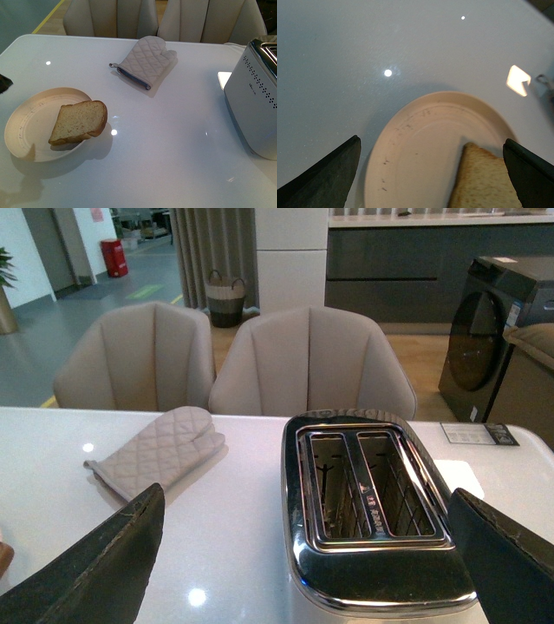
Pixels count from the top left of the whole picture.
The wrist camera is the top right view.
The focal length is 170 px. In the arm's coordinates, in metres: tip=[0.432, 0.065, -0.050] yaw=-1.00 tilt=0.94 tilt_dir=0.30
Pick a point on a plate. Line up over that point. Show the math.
Plate: at (415, 148)
Where the gripper would land: (386, 156)
Gap right in the picture ~ 0.039 m
Gap up in the picture ~ 0.014 m
Picture right, in the arm's axes = (cos(yaw), sin(yaw)) = (cos(-1.00), sin(-1.00)) = (0.540, -0.841)
Picture up, in the arm's axes = (-sin(yaw), cos(yaw)) = (0.841, 0.540)
Move = gap right * picture right + gap up * picture up = 0.039 * (0.540, -0.841) + 0.014 * (0.841, 0.540) = (0.033, -0.025) m
New position = tip + move = (0.432, 0.065) + (0.033, -0.025) = (0.465, 0.040) m
Distance to move = sqrt(0.033**2 + (-0.025)**2) = 0.041 m
Lined up before the move (within 0.02 m)? 0.041 >= 0.02, so no
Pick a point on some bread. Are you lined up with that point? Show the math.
Bread: at (484, 182)
Where the gripper would land: (386, 156)
Gap right in the picture ~ 0.123 m
Gap up in the picture ~ -0.027 m
Picture right, in the arm's axes = (cos(yaw), sin(yaw)) = (cos(-1.00), sin(-1.00)) = (0.540, -0.841)
Picture up, in the arm's axes = (-sin(yaw), cos(yaw)) = (0.841, 0.540)
Move = gap right * picture right + gap up * picture up = 0.123 * (0.540, -0.841) + (-0.027) * (0.841, 0.540) = (0.044, -0.118) m
New position = tip + move = (0.432, 0.065) + (0.044, -0.118) = (0.476, -0.053) m
Distance to move = sqrt(0.044**2 + (-0.118)**2) = 0.126 m
Lined up (within 0.02 m)? 0.126 >= 0.02, so no
